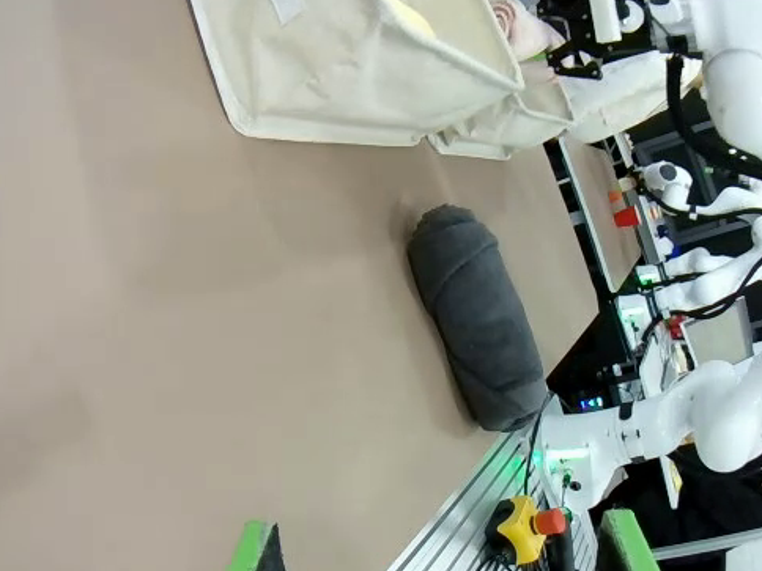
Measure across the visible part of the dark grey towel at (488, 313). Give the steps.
Actual size ≈ 7.8 cm
Endpoints: (440, 333), (521, 301)
Apparent size = sqrt((521 - 440)^2 + (333 - 301)^2) = 87 px
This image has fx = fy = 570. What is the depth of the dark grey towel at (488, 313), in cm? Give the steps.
Distance = focal length * actual size / apparent size = 570 * 7.8 / 87 = 51.1 cm
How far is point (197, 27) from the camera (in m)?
0.330
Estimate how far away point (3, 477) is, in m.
0.183
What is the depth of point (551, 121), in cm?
69.8
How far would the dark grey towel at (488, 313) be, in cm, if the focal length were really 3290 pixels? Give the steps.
Distance = focal length * actual size / apparent size = 3290 * 7.8 / 87 = 295.0 cm
